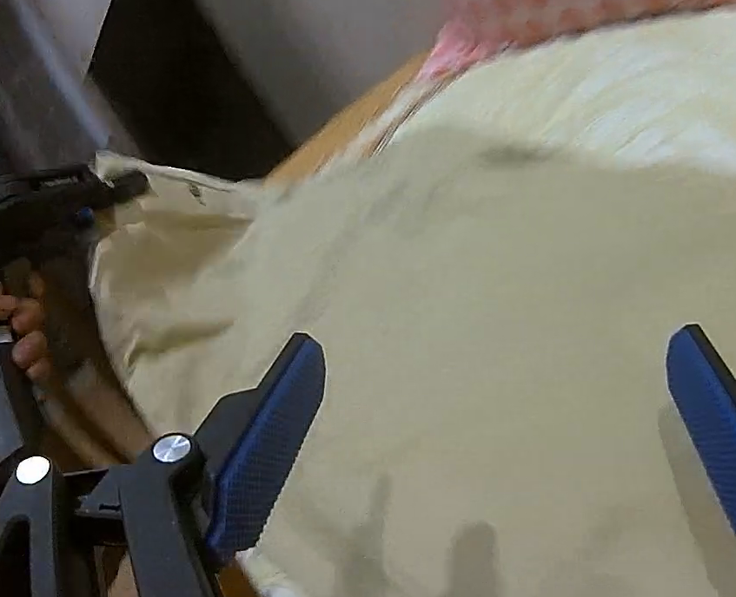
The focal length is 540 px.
Give me the range from the camera to pixel 566,7.
Answer: From the viewpoint of this photo, pixel 566,7 is 40.2 cm away.
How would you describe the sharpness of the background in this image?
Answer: Somewhat blurry.
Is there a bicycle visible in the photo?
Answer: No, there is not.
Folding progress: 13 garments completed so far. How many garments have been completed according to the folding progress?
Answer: A total of 13 garments have been completed.
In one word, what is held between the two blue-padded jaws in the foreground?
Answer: Nothing
Checking: how far is pixel 635,130 from the spot @ 628,326?
Answer: The direct distance between pixel 635,130 and the spot @ 628,326 works out to 14.1 cm.
